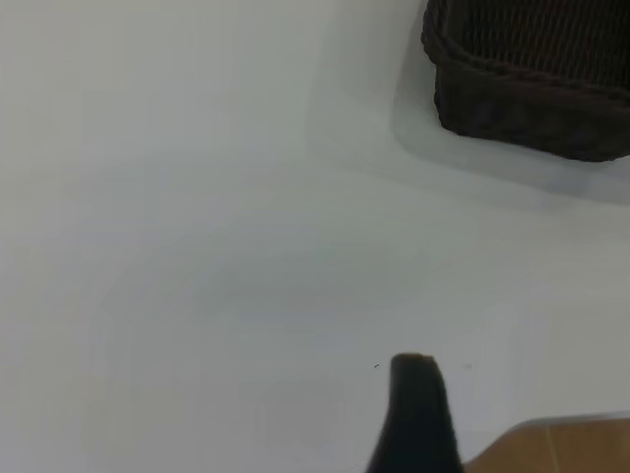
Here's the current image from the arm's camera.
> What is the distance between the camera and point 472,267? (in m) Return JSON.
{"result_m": 0.507}
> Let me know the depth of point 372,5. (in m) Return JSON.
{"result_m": 0.607}
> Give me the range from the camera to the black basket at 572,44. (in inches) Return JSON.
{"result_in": 22.8}
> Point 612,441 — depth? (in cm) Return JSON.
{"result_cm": 129.8}
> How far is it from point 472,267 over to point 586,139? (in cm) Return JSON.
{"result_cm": 11.3}
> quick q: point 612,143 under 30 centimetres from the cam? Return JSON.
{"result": false}
